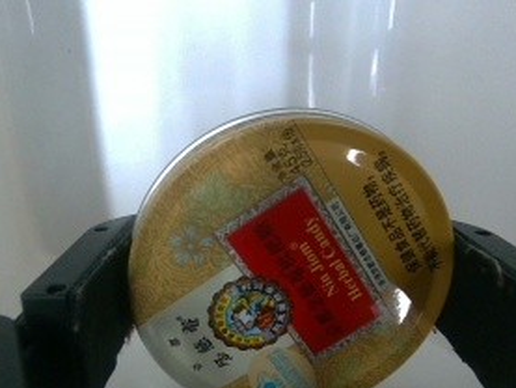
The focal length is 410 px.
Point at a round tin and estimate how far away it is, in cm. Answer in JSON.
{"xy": [291, 258], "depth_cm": 8.0}
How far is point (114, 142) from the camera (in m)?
0.164
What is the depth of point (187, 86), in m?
0.161
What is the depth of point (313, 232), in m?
0.078
